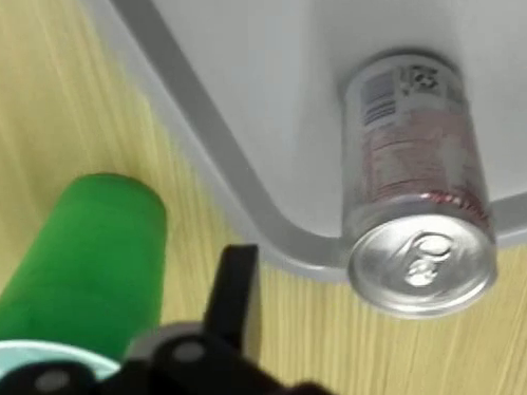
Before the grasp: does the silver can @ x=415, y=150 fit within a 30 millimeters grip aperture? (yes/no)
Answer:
No
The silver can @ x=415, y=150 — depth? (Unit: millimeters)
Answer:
280 millimeters
